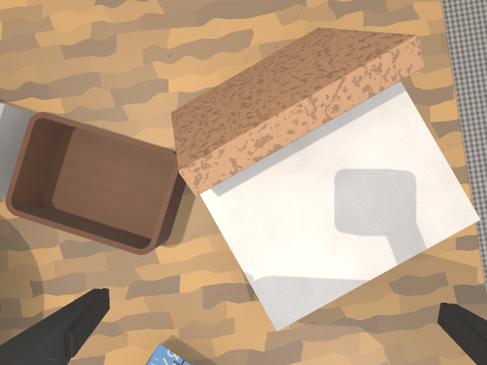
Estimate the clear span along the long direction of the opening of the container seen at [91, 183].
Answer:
about 8.7 centimetres
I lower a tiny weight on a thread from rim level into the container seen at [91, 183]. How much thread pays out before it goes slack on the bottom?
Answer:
about 2.9 centimetres
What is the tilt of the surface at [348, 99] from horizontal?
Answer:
about 31 degrees
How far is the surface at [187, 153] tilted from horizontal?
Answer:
about 59 degrees
